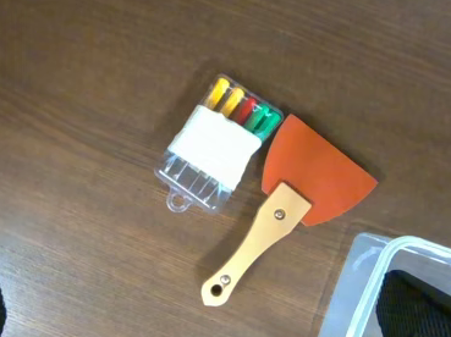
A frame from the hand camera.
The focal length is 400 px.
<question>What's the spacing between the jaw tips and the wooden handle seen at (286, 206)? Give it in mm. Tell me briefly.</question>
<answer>Estimated at 271 mm.</answer>
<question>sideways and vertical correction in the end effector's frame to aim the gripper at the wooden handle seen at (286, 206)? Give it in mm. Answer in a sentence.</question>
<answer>It's 82 mm to the right and 126 mm down in the gripper's frame.</answer>
